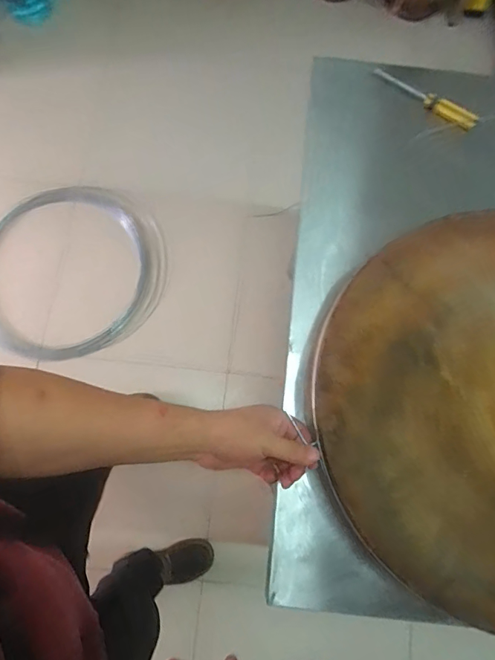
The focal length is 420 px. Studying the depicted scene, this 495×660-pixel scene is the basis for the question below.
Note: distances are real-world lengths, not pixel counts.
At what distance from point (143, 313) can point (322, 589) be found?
1.070 meters

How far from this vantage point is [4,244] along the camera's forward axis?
157.0 centimetres

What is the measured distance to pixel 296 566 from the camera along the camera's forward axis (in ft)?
1.682

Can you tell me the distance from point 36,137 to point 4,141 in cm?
11.9

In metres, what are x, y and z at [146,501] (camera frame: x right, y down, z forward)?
(-0.278, 0.474, 1.175)

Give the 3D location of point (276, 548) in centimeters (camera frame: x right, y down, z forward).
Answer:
(3.6, 26.6, 51.8)

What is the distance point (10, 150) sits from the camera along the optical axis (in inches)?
68.36

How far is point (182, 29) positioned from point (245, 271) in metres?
1.113

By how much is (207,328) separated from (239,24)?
4.277 feet

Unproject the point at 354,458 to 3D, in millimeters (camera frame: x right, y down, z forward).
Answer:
(115, 139, 458)

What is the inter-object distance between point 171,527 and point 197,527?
0.247ft

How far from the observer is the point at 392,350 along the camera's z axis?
0.488 m

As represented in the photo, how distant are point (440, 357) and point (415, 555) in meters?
0.212

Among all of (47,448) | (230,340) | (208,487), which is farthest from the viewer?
(230,340)

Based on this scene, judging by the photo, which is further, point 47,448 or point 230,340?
point 230,340

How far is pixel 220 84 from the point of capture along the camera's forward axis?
189.3cm

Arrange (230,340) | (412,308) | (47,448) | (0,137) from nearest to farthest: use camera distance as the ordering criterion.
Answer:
(47,448)
(412,308)
(230,340)
(0,137)

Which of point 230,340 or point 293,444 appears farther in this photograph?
point 230,340

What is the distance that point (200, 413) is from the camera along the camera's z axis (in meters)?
0.433

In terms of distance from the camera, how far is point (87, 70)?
1.769 meters

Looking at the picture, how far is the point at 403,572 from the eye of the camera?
0.437m

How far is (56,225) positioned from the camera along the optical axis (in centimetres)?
153.6

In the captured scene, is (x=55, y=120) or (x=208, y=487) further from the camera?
(x=55, y=120)
